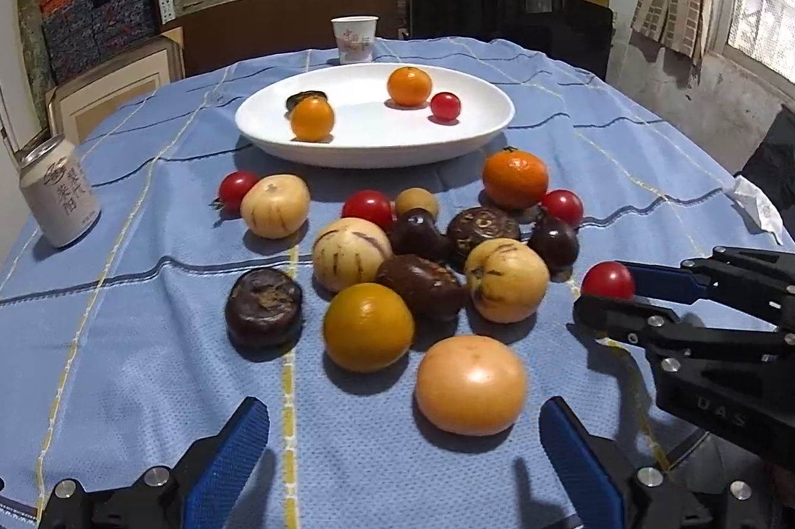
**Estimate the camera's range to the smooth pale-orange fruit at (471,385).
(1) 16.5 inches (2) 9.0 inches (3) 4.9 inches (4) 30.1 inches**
3

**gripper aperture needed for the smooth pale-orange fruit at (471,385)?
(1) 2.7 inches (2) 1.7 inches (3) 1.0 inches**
2

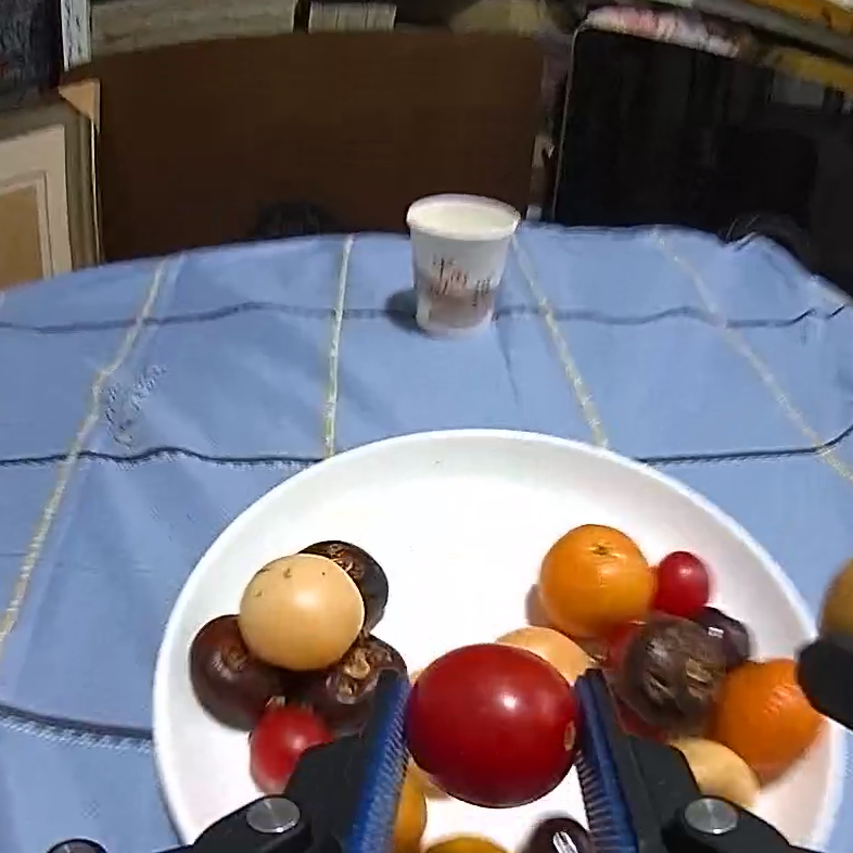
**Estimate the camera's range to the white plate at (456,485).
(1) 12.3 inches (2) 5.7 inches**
1

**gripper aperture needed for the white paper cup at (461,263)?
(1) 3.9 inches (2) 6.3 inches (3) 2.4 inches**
3

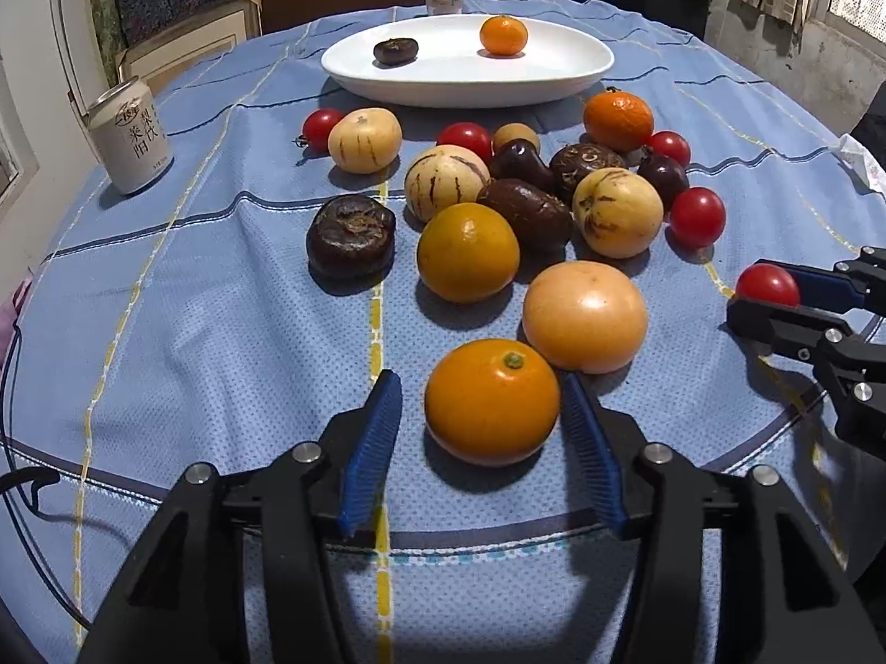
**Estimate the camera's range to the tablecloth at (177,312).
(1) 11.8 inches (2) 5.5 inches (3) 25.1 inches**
2

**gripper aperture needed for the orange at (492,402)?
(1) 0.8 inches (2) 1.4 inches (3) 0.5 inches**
2

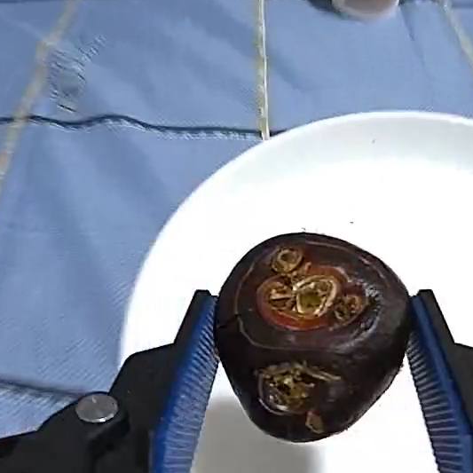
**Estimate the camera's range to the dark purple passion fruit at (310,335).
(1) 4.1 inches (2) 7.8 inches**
1

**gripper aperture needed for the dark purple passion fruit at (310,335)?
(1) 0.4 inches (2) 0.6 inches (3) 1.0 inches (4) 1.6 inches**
4

